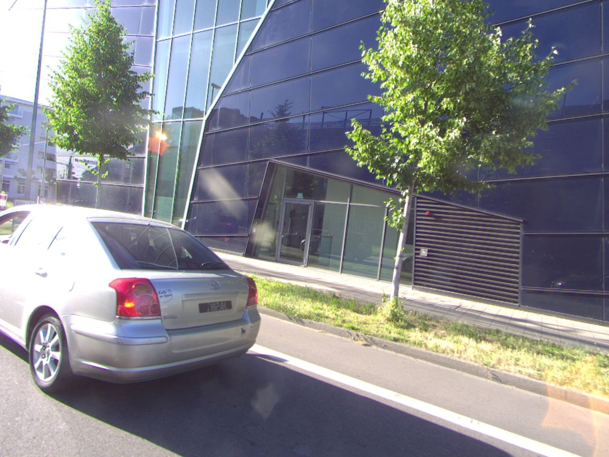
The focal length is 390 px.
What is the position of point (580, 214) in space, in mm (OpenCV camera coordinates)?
(6613, -314, 9197)

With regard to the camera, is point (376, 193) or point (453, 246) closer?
point (453, 246)

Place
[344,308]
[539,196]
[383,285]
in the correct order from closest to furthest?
1. [344,308]
2. [539,196]
3. [383,285]

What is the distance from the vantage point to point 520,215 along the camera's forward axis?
984 centimetres

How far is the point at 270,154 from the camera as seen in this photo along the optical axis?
1434cm

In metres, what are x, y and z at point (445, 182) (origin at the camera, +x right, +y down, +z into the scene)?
(2.57, -0.81, 7.03)

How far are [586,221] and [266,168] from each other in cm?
985

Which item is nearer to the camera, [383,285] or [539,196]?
[539,196]

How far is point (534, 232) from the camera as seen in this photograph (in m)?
9.66

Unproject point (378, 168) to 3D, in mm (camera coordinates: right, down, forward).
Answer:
(1369, -1066, 7174)

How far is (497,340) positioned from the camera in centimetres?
659

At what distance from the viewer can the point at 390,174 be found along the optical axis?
23.5 ft

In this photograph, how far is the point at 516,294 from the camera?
9816mm

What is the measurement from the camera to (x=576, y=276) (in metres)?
9.16

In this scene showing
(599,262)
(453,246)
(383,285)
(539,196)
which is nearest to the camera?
(599,262)

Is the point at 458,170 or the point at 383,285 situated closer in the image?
the point at 458,170

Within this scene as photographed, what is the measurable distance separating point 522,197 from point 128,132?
1205 centimetres

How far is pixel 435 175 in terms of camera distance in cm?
698

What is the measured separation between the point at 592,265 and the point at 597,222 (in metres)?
0.97

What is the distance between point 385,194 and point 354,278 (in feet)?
9.07

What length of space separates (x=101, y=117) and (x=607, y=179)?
43.4 feet

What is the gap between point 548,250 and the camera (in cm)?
948

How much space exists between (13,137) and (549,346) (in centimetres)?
2178
